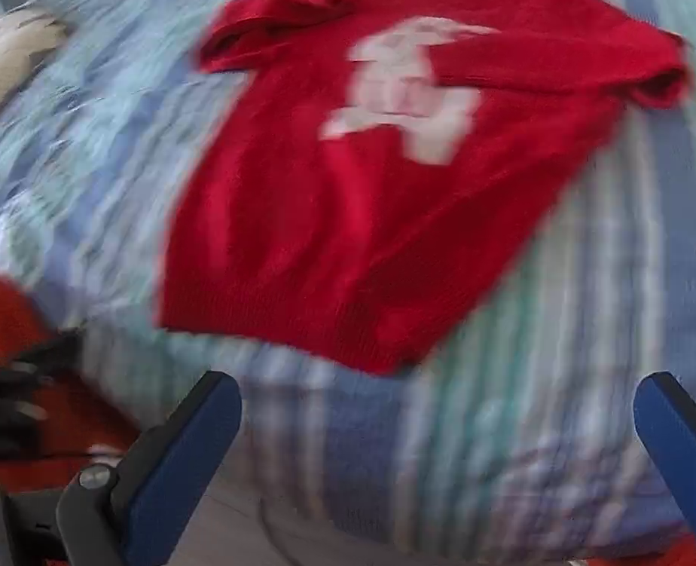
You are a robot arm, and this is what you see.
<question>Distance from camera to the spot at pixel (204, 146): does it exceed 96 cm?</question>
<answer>no</answer>
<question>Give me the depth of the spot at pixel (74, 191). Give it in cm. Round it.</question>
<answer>The spot at pixel (74, 191) sits about 41 cm away.</answer>
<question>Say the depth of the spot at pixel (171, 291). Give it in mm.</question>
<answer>Maybe 327 mm.</answer>
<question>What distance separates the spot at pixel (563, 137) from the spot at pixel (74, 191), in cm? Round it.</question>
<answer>Estimated: 46 cm.</answer>
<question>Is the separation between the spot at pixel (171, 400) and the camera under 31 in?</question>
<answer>yes</answer>
